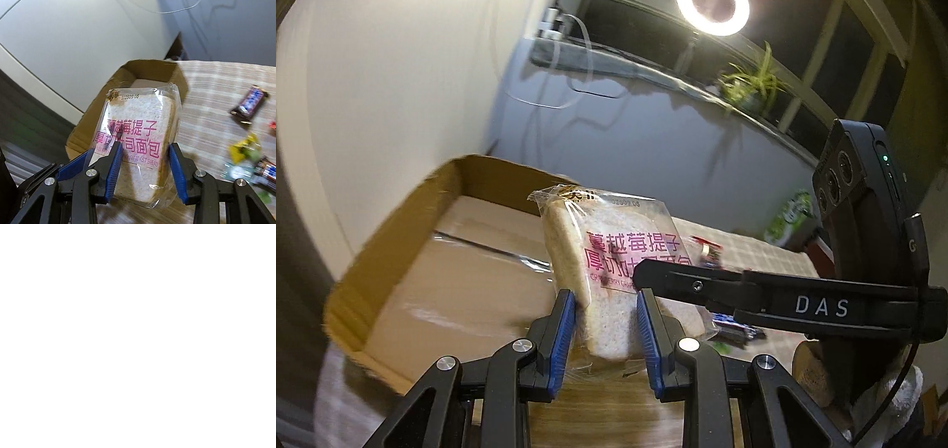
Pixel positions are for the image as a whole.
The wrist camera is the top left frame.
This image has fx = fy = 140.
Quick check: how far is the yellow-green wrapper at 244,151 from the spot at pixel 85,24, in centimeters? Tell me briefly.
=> Estimated: 45.0 cm.
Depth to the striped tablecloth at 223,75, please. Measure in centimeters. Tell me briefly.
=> Maybe 23.8 cm.
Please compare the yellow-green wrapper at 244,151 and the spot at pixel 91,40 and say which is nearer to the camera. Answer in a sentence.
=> That would be the yellow-green wrapper at 244,151.
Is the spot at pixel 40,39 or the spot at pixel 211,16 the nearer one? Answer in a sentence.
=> The spot at pixel 40,39 is in front.
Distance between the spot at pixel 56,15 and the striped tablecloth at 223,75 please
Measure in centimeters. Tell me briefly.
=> About 41.6 cm.
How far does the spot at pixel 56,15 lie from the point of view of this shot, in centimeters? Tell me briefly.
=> Roughly 25.2 cm from the viewpoint.
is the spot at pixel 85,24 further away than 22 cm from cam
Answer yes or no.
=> Yes.
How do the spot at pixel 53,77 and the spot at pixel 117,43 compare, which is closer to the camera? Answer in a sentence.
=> The spot at pixel 53,77 sits closer.
